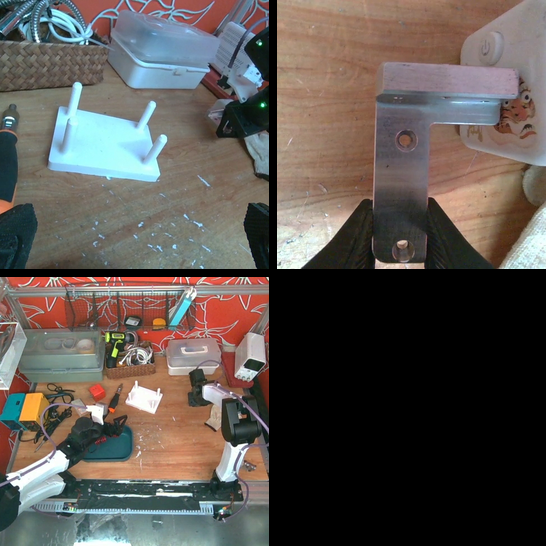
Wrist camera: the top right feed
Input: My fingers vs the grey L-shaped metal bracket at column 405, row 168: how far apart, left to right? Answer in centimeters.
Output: right by 0.2 cm
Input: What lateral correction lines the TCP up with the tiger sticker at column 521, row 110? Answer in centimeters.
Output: right by 4.0 cm
